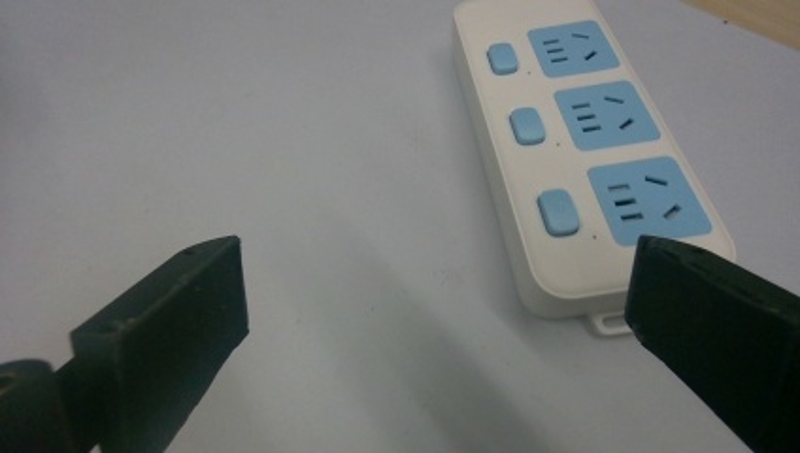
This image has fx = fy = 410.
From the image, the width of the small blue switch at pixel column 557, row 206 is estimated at 1.2 cm.
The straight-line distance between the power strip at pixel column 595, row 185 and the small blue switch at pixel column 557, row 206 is 1.8 cm.
